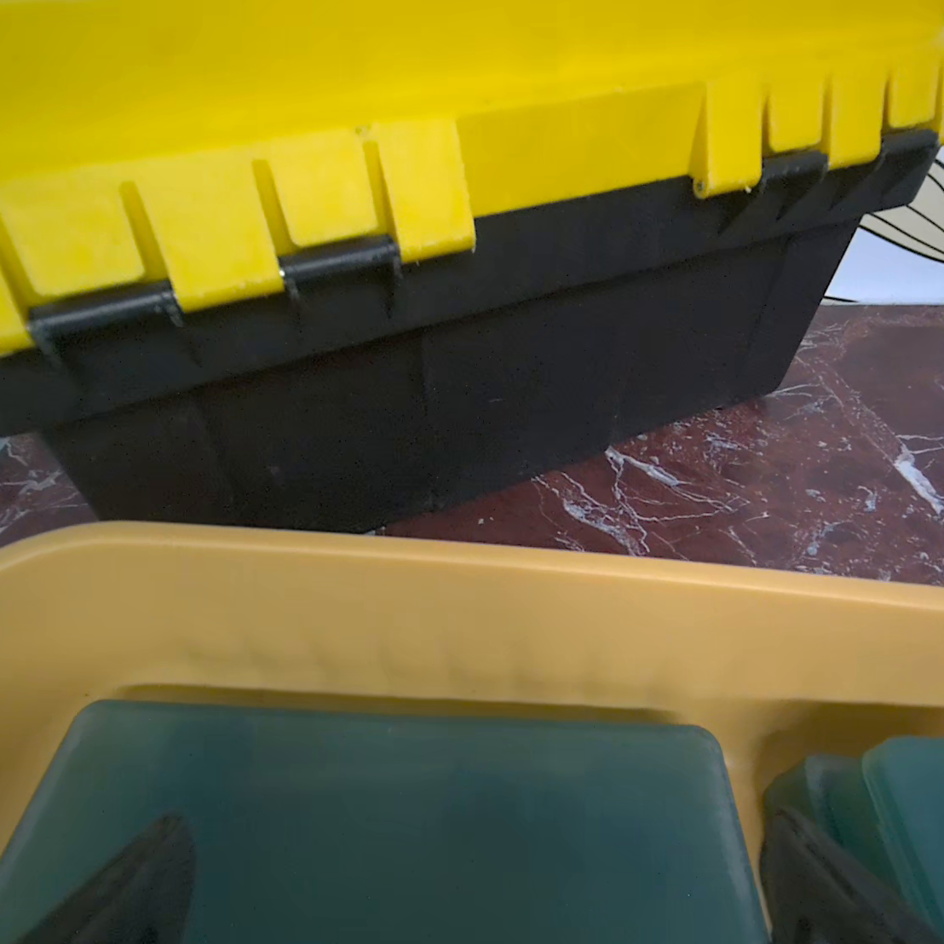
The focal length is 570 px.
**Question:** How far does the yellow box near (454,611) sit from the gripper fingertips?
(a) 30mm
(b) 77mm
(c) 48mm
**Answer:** (b) 77mm

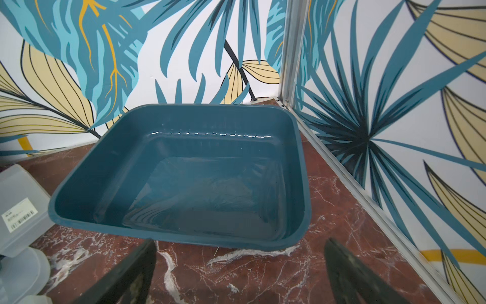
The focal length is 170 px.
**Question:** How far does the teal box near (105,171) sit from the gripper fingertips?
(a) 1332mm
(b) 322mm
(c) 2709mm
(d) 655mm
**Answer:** (b) 322mm

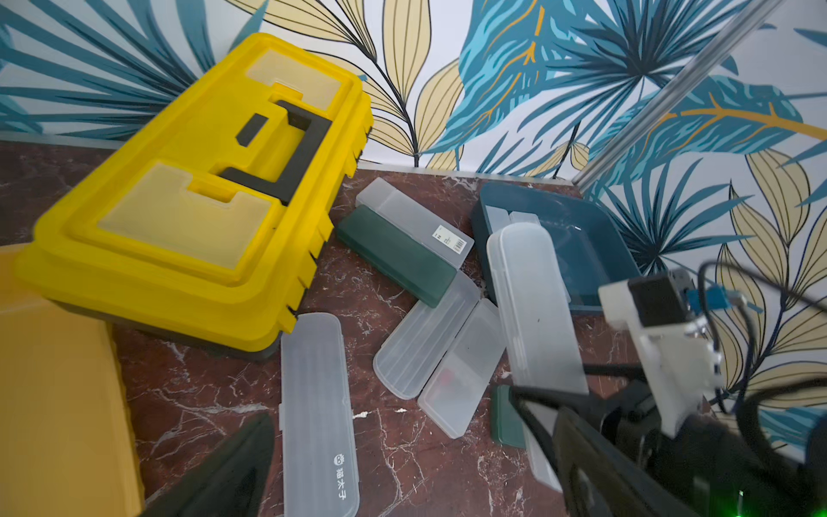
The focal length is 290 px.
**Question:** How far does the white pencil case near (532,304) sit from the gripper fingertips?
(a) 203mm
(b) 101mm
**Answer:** (a) 203mm

